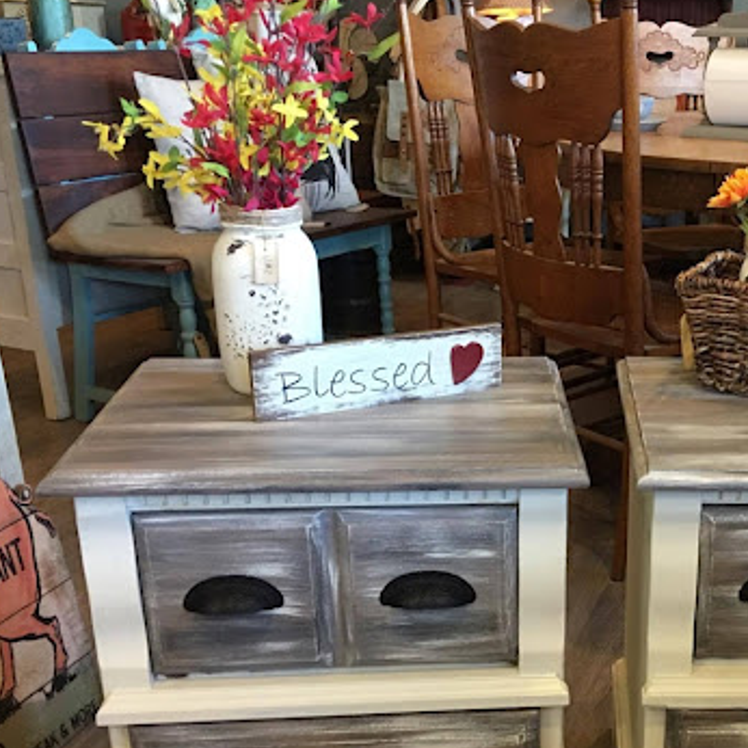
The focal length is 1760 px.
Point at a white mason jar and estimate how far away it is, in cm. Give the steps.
Position in the image: (264, 288)
Endpoints: (249, 394), (271, 210)
Apparent size = √((271 - 249)² + (394 - 210)²) = 185 px
Physical size ≈ 22.1 cm
Distance from the camera = focal length × physical size / apparent size = 1760 × 22.1 / 185 = 210.2 cm
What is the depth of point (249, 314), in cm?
210.9
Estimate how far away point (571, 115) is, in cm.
268.6
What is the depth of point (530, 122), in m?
2.749
